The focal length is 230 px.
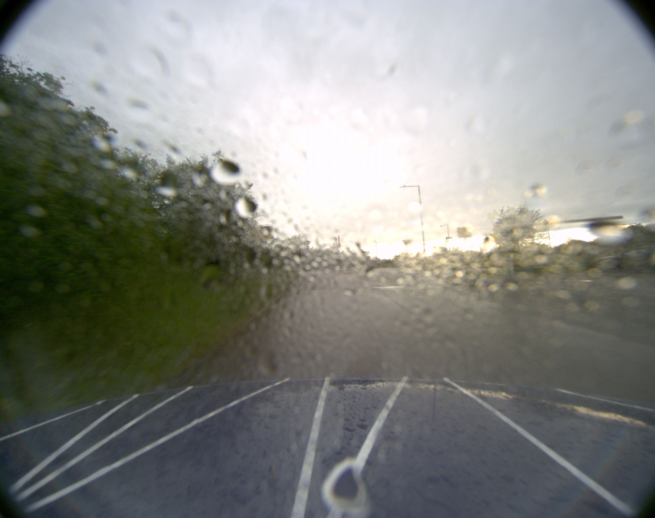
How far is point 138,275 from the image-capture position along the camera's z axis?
313 centimetres

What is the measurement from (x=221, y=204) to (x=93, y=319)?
32.7ft

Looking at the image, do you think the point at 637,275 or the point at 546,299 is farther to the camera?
the point at 637,275

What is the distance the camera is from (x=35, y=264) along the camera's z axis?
7.07 ft

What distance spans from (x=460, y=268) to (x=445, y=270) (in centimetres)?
142

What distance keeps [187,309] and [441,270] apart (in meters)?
19.3

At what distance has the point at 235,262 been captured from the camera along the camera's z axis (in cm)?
1117

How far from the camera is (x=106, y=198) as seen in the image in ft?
9.45

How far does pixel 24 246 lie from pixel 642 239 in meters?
77.6

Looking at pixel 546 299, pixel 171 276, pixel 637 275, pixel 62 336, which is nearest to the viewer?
pixel 62 336

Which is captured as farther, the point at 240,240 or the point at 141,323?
the point at 240,240

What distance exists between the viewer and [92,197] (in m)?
2.73

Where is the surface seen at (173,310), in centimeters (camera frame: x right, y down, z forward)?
(-410, 130, 610)

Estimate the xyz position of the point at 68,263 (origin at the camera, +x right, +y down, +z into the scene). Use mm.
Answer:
(-3221, 20, 2842)

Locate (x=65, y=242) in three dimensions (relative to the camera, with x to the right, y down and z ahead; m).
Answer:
(-2.90, -0.21, 2.53)

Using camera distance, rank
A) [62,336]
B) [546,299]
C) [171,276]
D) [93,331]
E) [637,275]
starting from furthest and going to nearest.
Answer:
[637,275] → [546,299] → [171,276] → [93,331] → [62,336]

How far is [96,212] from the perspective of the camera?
2.77 m

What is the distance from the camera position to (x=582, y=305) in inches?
237

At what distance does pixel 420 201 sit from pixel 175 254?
859 inches

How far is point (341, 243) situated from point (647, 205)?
35.3m

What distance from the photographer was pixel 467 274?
1400 centimetres

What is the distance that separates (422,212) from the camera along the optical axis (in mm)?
22610

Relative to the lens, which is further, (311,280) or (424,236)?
(424,236)
